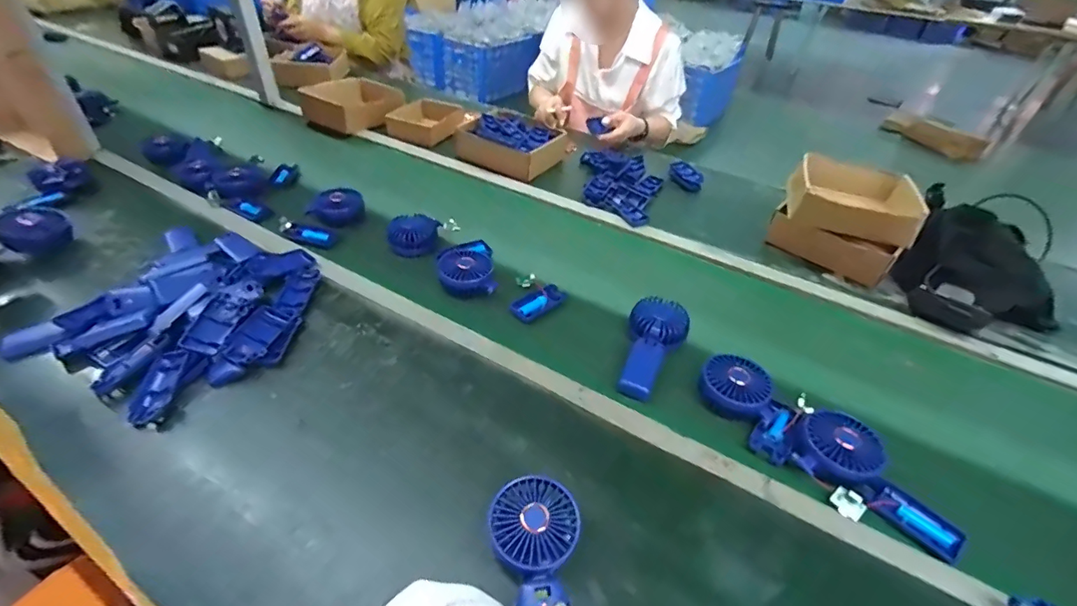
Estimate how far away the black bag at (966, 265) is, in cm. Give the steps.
Endpoints: (889, 275), (1045, 276)
True size ~ 27.5 cm
Size in the image = sqrt((1045 - 889)**2 + (276 - 275)**2) = 156 px
Focal length ~ 480 px
Distance from the camera = focal length * true size / size in the image = 480 * 27.5 / 156 = 84.6 cm
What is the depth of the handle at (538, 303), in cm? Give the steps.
Endpoints: (515, 316), (561, 290)
True size ~ 8.5 cm
Size in the image = sqrt((561 - 515)**2 + (316 - 290)**2) = 53 px
Distance from the camera = focal length * true size / size in the image = 480 * 8.5 / 53 = 77.0 cm
